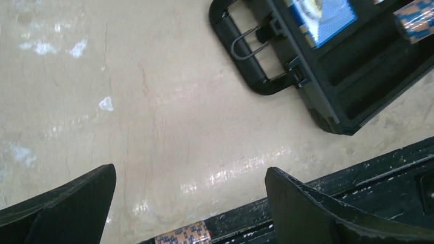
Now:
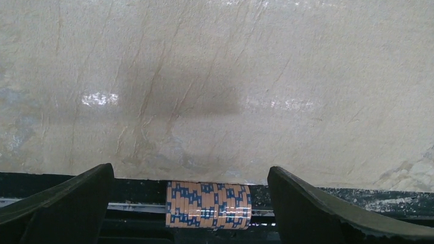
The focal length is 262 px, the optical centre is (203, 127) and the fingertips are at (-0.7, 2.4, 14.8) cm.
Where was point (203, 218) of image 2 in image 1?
out of view
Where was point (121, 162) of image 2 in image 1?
[123, 236]
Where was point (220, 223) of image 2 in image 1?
out of view
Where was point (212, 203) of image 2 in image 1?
[184, 239]
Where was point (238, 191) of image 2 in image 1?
[198, 225]
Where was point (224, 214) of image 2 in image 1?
[193, 243]
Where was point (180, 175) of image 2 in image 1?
[160, 230]
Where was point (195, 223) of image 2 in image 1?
out of view
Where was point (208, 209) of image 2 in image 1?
[183, 243]
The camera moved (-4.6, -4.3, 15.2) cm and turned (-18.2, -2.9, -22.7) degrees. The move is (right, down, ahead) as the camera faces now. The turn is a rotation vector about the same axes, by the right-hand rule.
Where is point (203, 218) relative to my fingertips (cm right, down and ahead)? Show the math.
In image 1: out of view, so can't triangulate
Depth ~ 20.5 cm
Right of the camera = (x - centre x) * depth / focal length = (203 - 203) * 20.5 / 262 = 0.0 cm
Down from the camera = (y - centre y) * depth / focal length = (218 - 127) * 20.5 / 262 = 7.1 cm
Offset = (right, down, depth) - fingertips = (0.0, 7.1, 20.5) - (-0.7, 2.4, 14.8) = (0.7, 4.7, 5.7) cm
Between the fingers? no
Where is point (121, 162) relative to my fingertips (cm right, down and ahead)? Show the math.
In image 1: (123, 236)
Lens distortion: small
With the camera's turn undone = (123, 236) rotated by (18.2, 2.9, 22.7) degrees = (124, 115)
Parallax in y = 115 - 162 = -47 px
Pixels from centre = 115 - 127 = -12 px
Depth = (focal length * move down - pixels from centre * move ahead) / parallax = (262 * (-4.3) - (-12) * 15.2) / (-47) = (-1126.6 - (-182.4)) / (-47) = -944.2 / (-47) = 20.1 cm
Right of the camera = (x - centre x) * depth / focal length = (121 - 203) * 20.1 / 262 = -6.3 cm
Down from the camera = (y - centre y) * depth / focal length = (162 - 127) * 20.1 / 262 = 2.7 cm
Offset = (right, down, depth) - fingertips = (-6.3, 2.7, 20.1) - (-0.7, 2.4, 14.8) = (-5.6, 0.3, 5.3) cm
Between the fingers? no
